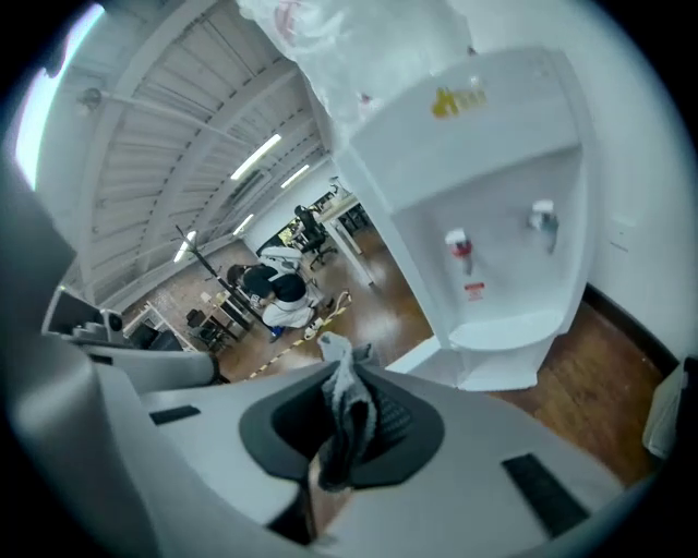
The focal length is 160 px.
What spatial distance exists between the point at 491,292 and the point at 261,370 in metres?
2.12

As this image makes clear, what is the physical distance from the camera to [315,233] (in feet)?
10.38

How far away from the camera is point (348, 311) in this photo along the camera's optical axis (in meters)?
1.57

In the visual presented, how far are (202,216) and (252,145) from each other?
2005mm

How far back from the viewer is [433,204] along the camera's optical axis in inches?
6.95

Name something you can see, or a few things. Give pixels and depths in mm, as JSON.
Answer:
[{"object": "crumpled grey cloth", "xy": [347, 414], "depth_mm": 74}]

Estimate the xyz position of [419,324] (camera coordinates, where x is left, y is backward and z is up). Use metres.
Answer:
(-0.459, -0.983, -0.313)

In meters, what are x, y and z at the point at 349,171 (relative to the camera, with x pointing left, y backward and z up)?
(-0.002, -0.180, 0.125)

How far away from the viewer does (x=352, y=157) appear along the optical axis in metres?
0.17

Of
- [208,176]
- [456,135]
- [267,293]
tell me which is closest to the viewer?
[456,135]

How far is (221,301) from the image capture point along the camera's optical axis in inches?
100.43

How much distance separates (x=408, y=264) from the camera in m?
0.25

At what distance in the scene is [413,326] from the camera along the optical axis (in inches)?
39.33

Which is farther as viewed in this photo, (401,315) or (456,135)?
(401,315)

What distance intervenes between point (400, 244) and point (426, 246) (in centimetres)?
3.8

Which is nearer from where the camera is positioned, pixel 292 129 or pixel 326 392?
pixel 326 392

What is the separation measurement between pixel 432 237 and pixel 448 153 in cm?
10.9

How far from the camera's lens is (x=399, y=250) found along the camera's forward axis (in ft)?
0.78
